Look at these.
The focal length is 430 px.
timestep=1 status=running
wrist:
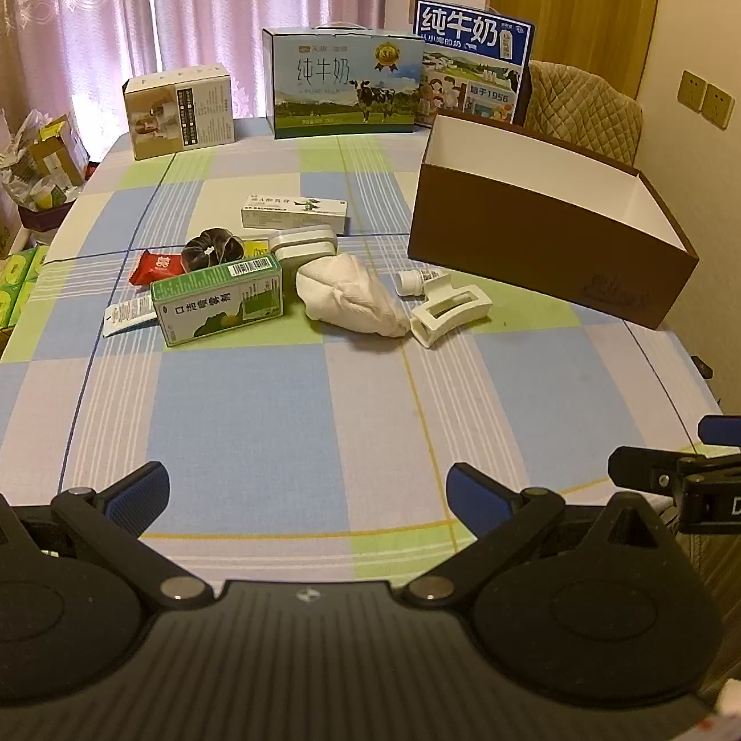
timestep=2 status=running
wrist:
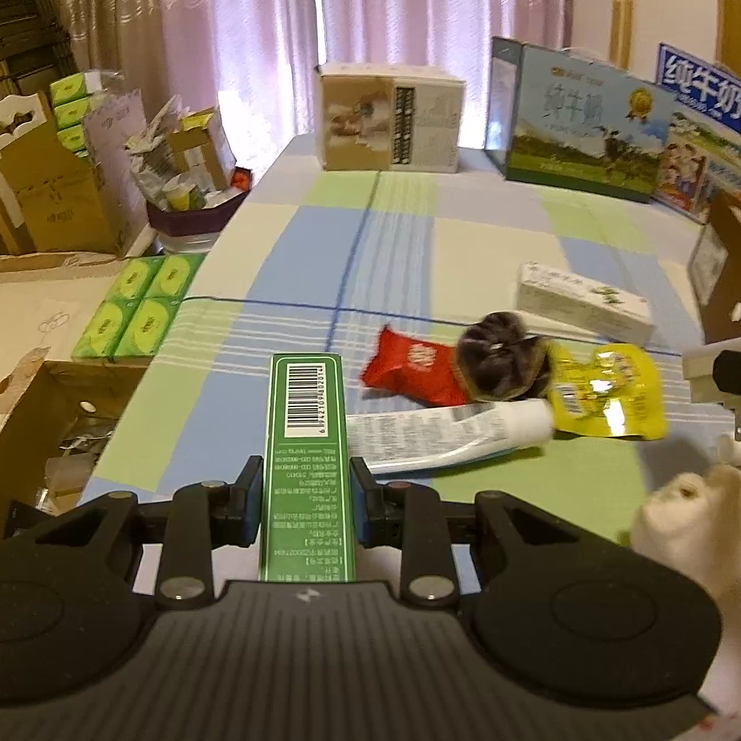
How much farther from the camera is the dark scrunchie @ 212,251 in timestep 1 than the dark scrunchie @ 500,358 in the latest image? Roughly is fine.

18 cm

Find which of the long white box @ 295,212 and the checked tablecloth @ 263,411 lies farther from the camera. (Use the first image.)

the long white box

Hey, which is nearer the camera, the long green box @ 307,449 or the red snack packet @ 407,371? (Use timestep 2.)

the long green box

